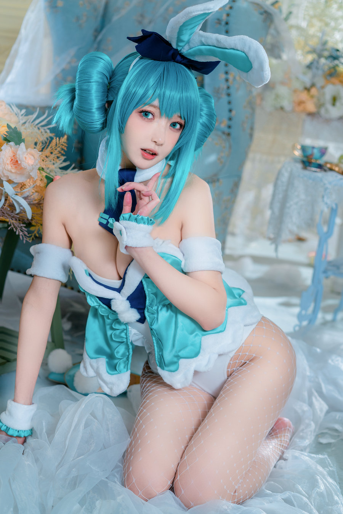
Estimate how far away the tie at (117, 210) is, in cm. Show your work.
Edge pixels: (135, 169), (108, 232)
True span ~ 14.3 cm
Span in the image = sqrt((135 - 108)**2 + (232 - 169)**2) = 69 px
Focal length ~ 790 px
Depth = focal length * true span / span in the image = 790 * 14.3 / 69 = 163.7 cm
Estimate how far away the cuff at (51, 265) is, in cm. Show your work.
Edge pixels: (29, 249), (70, 259)
True span ~ 9.0 cm
Span in the image = sqrt((70 - 29)**2 + (259 - 249)**2) = 42 px
Depth = focal length * true span / span in the image = 790 * 9.0 / 42 = 169.3 cm
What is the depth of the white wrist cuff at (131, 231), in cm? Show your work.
Edge pixels: (113, 223), (154, 223)
True span ~ 8.3 cm
Span in the image = 154 - 113 = 41 px
Depth = focal length * true span / span in the image = 790 * 8.3 / 41 = 159.9 cm
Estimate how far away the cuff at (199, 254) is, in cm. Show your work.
Edge pixels: (179, 248), (221, 248)
True span ~ 9.0 cm
Span in the image = 221 - 179 = 42 px
Depth = focal length * true span / span in the image = 790 * 9.0 / 42 = 169.3 cm
